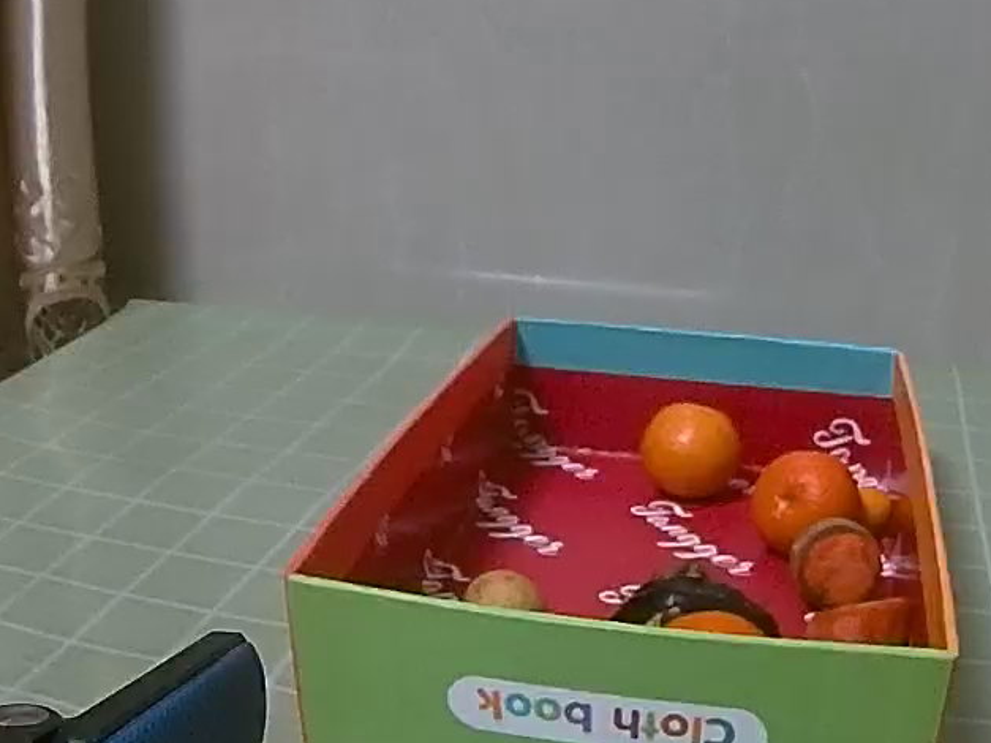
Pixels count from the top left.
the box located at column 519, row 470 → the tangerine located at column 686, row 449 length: 7.5 cm
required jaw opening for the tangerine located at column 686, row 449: 3.9 cm
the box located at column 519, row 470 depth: 47.9 cm
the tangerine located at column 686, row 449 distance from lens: 44.8 cm
